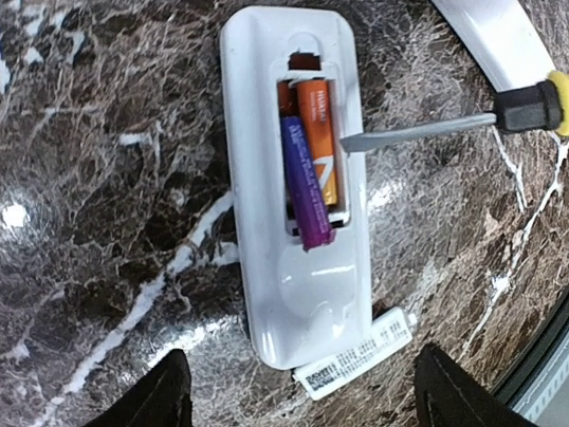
**Question:** If the screwdriver at 558,101's image x-coordinate (increasing rightward) were mistakenly reported using the remote at 252,184's, would the value be too large or too small?
**Answer:** too small

**Question:** Suppose the picture is reflected across a vertical line. Would the screwdriver at 558,101 then sit to the left or right of the remote at 252,184?
**Answer:** left

**Question:** If rows were numbered upward starting from the bottom edge, which of the remote at 252,184 or the screwdriver at 558,101 would be in a higher-numbered row?
**Answer:** the screwdriver

